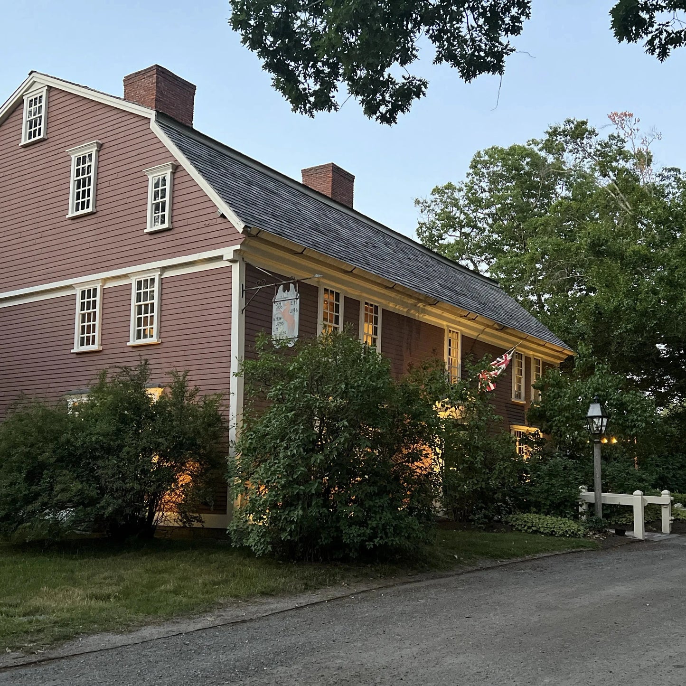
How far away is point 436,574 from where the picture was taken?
10.7 m

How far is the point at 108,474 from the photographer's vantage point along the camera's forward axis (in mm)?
11719

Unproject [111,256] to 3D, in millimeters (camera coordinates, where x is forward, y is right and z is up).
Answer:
(16359, -4866, 1825)

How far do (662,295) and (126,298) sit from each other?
1743cm

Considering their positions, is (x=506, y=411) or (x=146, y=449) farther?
(x=506, y=411)

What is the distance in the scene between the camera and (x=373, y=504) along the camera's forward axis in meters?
10.7

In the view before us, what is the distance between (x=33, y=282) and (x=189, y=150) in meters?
5.06

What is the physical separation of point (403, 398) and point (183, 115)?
992cm

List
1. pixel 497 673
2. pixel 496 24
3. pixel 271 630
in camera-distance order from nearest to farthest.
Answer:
1. pixel 497 673
2. pixel 271 630
3. pixel 496 24

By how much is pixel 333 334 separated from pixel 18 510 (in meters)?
5.30

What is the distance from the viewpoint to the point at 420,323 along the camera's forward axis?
63.2 feet

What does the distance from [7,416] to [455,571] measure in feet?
33.3

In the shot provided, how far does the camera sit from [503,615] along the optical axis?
8.03m

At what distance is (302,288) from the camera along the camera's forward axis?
15.5 m

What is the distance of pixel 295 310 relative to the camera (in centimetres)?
1345

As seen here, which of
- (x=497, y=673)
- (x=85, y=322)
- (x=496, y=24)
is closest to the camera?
(x=497, y=673)

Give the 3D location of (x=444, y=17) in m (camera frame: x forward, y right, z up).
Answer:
(9.64, 1.26, 4.03)

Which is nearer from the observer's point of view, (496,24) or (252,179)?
(496,24)

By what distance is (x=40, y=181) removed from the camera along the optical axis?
17953 millimetres

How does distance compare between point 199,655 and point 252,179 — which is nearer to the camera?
point 199,655

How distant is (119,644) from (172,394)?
648 cm

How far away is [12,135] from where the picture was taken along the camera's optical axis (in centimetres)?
1877

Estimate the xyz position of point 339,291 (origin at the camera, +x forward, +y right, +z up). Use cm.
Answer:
(1658, -8, 109)
